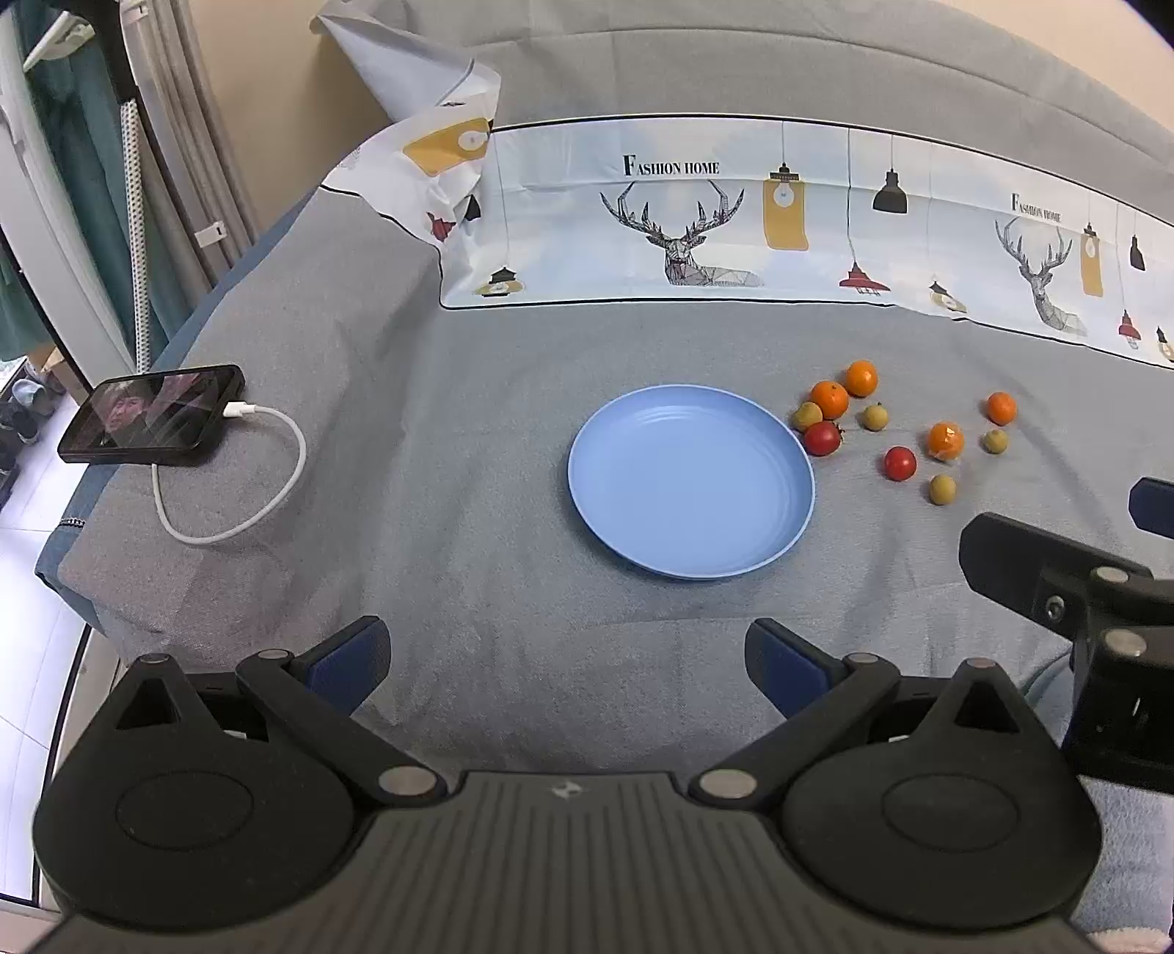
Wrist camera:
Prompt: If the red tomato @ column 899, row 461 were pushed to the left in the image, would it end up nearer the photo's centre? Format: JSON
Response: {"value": "yes"}

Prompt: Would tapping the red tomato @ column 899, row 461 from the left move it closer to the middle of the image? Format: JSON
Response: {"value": "no"}

